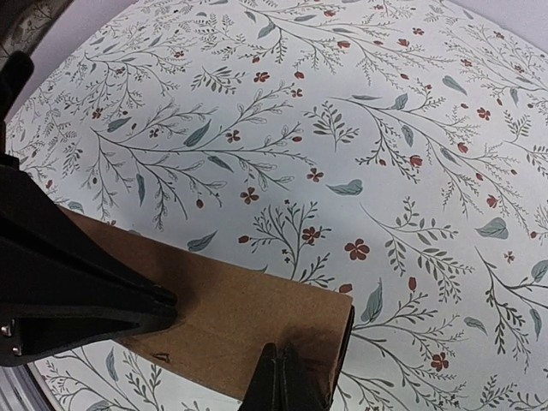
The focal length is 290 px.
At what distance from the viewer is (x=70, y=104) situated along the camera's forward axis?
12.86 inches

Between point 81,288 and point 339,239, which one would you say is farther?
point 339,239

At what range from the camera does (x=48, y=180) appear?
0.276 metres

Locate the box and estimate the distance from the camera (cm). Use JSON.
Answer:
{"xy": [223, 304], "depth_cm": 10.9}

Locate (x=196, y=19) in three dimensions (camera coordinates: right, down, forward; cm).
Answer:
(-11.5, -27.0, 35.8)

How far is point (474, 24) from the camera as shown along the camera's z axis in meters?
0.298

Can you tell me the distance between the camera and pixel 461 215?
0.664 feet

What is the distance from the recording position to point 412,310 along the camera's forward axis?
181mm

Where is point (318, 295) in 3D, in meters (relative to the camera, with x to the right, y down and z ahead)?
(0.017, 0.035, 0.106)

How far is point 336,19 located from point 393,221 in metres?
0.272

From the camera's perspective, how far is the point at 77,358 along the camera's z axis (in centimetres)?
19.2

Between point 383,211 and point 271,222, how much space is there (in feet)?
0.281

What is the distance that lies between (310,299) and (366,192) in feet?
0.446

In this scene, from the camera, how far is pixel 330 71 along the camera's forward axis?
0.277 meters

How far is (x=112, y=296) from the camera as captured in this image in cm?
8.0

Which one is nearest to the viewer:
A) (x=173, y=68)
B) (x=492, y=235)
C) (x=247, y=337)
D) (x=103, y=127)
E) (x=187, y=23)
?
(x=247, y=337)

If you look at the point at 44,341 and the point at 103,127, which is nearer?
the point at 44,341

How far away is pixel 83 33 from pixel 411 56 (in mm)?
569
